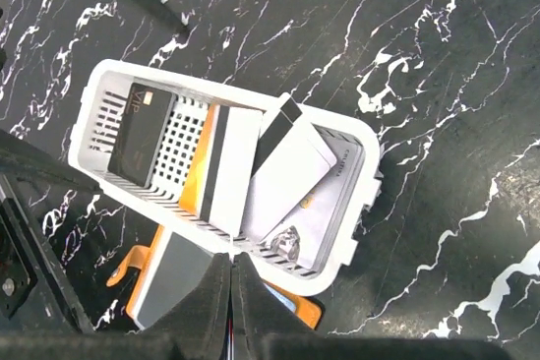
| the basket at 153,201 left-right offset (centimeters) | 6 to the left |
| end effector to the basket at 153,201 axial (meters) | 0.14 |
